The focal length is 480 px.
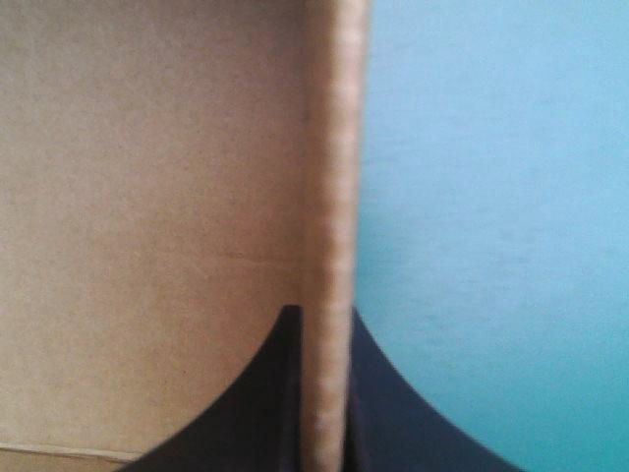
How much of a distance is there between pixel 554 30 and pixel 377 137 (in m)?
0.090

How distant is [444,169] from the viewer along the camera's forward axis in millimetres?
226

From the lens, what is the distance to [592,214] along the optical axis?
22.9 centimetres

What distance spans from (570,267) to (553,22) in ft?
0.370

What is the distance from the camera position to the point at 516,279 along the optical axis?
0.233 metres

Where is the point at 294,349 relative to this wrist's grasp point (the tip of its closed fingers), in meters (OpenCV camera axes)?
(-0.005, -0.006, -0.028)

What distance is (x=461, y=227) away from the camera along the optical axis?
0.230 metres

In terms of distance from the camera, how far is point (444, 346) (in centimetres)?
23.6

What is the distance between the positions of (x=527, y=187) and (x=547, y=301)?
56mm

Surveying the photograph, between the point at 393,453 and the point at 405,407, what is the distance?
0.046ft

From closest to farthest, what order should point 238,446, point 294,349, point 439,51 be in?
point 238,446, point 294,349, point 439,51

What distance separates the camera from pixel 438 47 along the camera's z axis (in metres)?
0.219

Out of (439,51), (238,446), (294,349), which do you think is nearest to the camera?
(238,446)

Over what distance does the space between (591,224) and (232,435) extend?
217mm

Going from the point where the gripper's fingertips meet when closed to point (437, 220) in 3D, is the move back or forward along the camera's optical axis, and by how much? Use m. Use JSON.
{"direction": "forward", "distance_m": 0.107}

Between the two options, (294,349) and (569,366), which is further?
(569,366)

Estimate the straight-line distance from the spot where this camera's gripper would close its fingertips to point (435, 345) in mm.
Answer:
131

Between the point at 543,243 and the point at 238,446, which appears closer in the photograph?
the point at 238,446

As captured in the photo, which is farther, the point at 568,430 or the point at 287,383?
the point at 568,430

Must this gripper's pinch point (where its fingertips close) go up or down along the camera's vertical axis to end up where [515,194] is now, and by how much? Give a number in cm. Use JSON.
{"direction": "up", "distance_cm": 4.1}

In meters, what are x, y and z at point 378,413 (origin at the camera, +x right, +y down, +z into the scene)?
(0.010, 0.031, 0.075)

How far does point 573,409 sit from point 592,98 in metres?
0.149

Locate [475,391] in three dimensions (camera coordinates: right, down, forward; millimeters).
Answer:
(79, 87, 239)

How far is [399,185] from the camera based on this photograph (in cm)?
22.7

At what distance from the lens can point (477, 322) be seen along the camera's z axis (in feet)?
0.771

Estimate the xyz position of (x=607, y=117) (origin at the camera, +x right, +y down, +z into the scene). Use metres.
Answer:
(0.134, -0.044, 0.224)

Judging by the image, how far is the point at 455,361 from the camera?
0.777 feet
